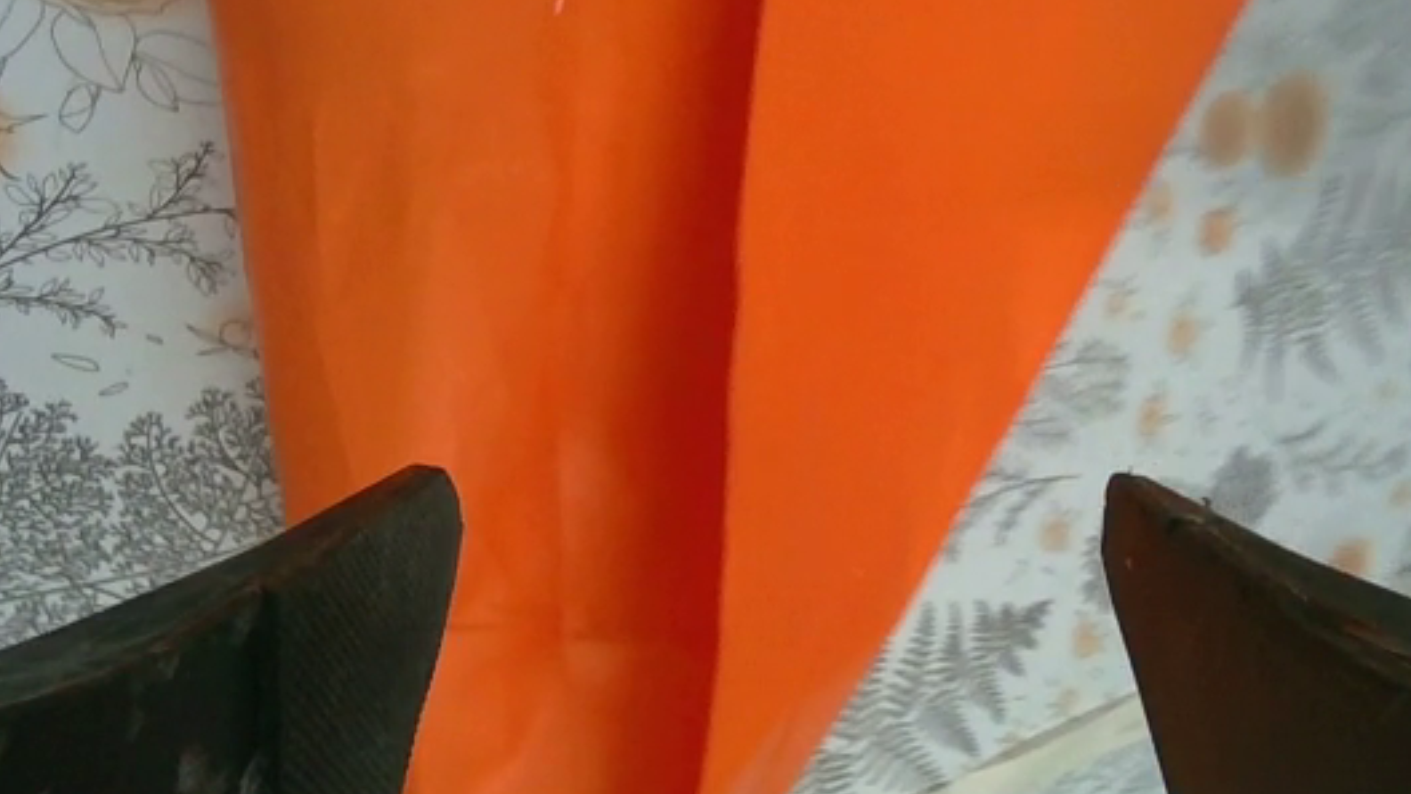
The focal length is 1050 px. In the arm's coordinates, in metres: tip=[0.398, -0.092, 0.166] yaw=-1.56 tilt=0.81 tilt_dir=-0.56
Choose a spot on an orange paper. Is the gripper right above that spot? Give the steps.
Orange paper: pixel (709, 78)
Spot straight below the gripper: (564, 364)
Error right in the picture ≈ 0.031 m
Error up in the picture ≈ 0.061 m
Picture right, in the arm's axes = (cos(yaw), sin(yaw)) = (cos(-1.56), sin(-1.56)) = (0.011, -1.000)
Picture up, in the arm's axes = (-sin(yaw), cos(yaw)) = (1.000, 0.011)
Move = error right × picture right + error up × picture up = 0.031 × (0.011, -1.000) + 0.061 × (1.000, 0.011) = (0.061, -0.030) m
Target = tip + move = (0.398, -0.092) + (0.061, -0.030) = (0.459, -0.122) m
Distance to move = √(0.061² + (-0.030)²) = 0.068 m
Lined up (within 0.02 m)? 0.068 ≥ 0.02, so no
